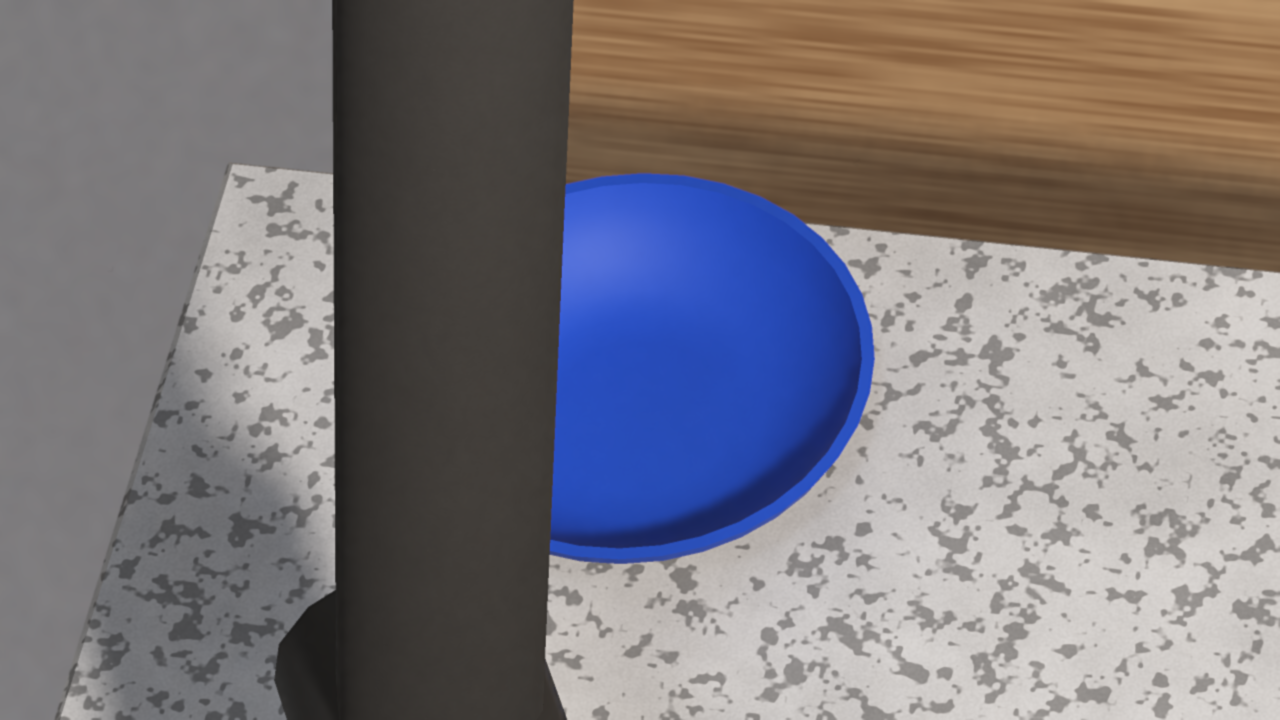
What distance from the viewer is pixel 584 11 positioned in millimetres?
1665

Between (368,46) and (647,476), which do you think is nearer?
(368,46)

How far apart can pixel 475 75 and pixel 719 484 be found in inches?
15.44

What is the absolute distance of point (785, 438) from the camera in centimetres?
128.8

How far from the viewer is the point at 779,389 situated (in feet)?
4.257

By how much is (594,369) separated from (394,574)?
0.305 meters

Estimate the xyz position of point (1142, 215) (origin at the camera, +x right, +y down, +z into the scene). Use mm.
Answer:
(154, -44, 1690)

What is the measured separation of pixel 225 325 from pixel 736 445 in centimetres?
13.2

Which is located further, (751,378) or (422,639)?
(751,378)

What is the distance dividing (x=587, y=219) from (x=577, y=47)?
1.207 ft

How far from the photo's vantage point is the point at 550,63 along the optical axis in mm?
911

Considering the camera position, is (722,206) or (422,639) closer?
(422,639)

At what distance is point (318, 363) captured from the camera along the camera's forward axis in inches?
51.97

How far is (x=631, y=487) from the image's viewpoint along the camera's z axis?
1.285m

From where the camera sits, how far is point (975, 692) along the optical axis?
1247 mm

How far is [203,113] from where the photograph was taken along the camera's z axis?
2354mm

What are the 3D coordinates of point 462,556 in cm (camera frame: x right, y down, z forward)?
(-3.2, 3.6, 100.0)
